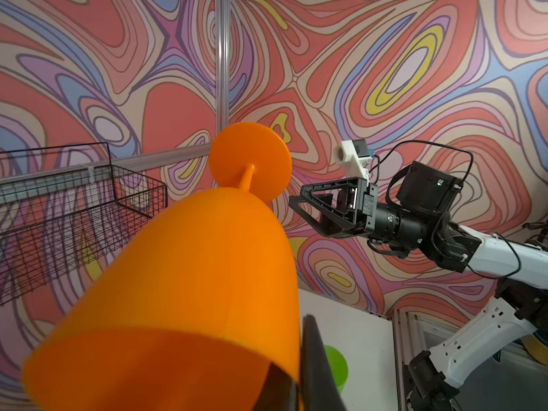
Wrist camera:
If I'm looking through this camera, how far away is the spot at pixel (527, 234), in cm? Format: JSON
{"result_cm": 58.2}
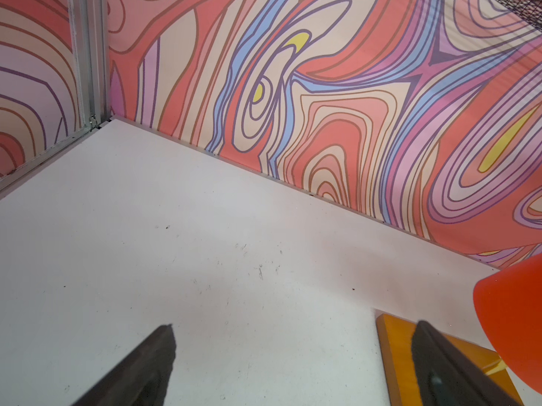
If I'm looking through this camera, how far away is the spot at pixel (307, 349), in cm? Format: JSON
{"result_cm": 29.9}
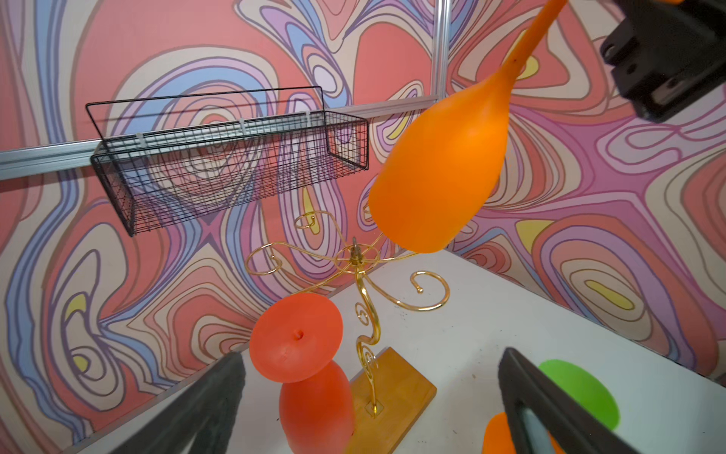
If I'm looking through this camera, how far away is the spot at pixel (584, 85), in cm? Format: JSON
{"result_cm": 52.4}
